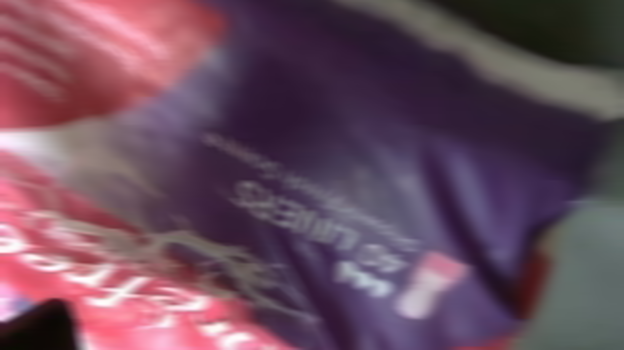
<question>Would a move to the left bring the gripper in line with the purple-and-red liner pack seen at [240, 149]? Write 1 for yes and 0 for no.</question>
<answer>1</answer>
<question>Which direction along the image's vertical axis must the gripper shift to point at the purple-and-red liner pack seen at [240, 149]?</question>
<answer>up</answer>
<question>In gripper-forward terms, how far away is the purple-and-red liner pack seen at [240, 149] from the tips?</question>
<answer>1.3 in</answer>
